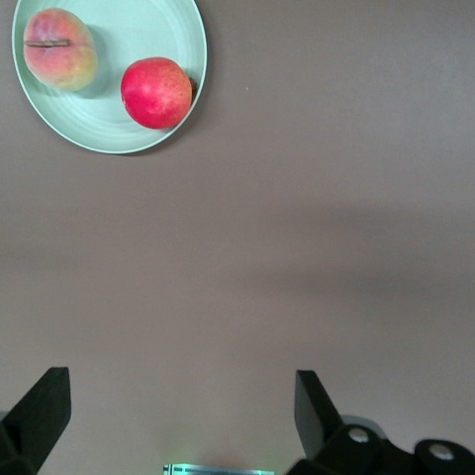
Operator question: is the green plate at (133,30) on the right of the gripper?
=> no
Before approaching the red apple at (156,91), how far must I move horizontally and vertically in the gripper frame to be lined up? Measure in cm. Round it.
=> Move 5 centimetres left and 19 centimetres up.
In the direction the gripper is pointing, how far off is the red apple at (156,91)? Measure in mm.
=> Roughly 276 millimetres ahead of the tips.
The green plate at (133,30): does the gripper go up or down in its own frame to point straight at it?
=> Move up.
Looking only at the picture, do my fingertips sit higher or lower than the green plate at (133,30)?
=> The fingertips are lower in the picture.
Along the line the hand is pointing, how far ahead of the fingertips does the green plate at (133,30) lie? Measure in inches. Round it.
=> About 13 inches, forward only.
